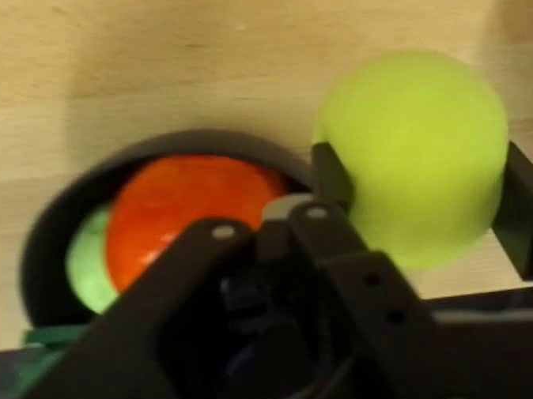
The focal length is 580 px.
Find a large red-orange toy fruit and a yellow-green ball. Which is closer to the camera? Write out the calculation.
Large red-orange toy fruit: at (191, 186), depth ≈ 26.2 cm
Yellow-green ball: at (413, 114), depth ≈ 14.3 cm
Depths: 14.3 < 26.2
Closer: yellow-green ball
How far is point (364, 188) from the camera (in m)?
0.147
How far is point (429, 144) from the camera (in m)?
0.142
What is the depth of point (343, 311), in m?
0.088
